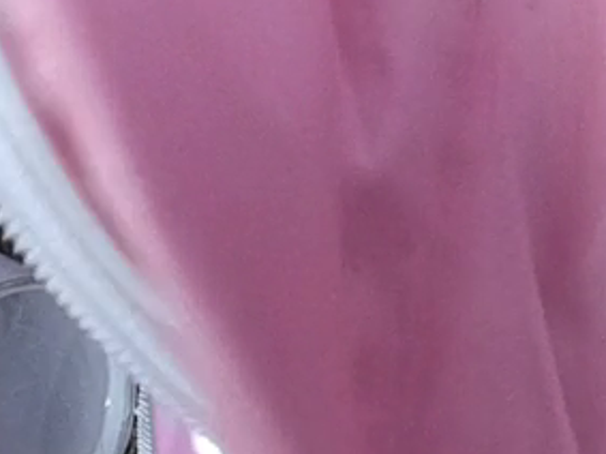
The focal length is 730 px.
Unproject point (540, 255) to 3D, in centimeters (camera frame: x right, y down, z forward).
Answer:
(3.4, 0.4, 10.1)

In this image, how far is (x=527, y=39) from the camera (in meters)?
0.100

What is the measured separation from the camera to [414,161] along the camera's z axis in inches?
4.00

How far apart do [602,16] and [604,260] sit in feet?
0.116

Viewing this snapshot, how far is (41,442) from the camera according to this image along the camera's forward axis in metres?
0.158

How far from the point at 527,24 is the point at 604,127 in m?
0.019

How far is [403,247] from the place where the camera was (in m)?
0.101

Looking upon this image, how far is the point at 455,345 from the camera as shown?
0.102 m

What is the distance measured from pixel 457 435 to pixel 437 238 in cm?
2.9

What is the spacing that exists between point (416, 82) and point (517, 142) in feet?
0.055

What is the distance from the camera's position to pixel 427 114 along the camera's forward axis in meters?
0.102

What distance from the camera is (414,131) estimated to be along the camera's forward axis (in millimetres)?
102

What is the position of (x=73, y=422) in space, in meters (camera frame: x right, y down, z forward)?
(-0.055, 0.045, 0.165)

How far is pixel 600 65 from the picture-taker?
97mm

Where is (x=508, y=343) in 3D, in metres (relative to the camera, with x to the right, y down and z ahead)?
(0.029, 0.017, 0.102)

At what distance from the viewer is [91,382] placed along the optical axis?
0.547ft
